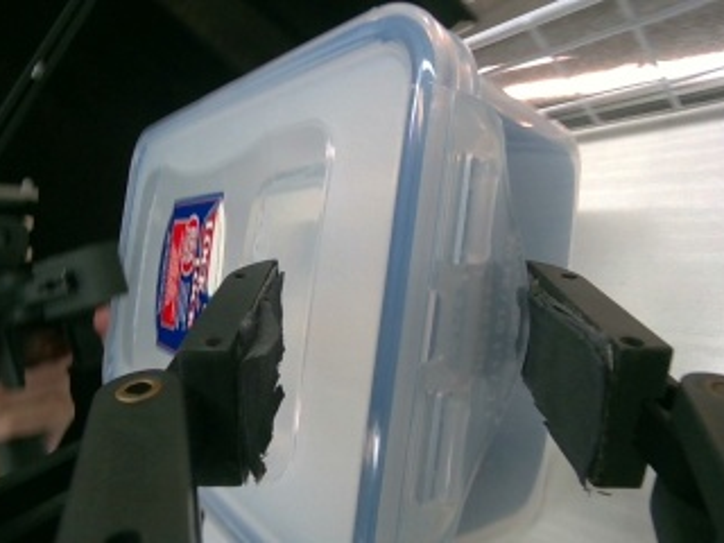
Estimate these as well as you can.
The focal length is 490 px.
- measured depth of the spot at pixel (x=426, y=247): 8.4 cm
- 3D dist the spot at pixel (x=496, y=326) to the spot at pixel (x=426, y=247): 2.9 cm
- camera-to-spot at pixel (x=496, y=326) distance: 10.2 cm
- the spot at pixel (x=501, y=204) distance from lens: 9.5 cm
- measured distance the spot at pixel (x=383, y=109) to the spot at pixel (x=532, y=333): 5.4 cm
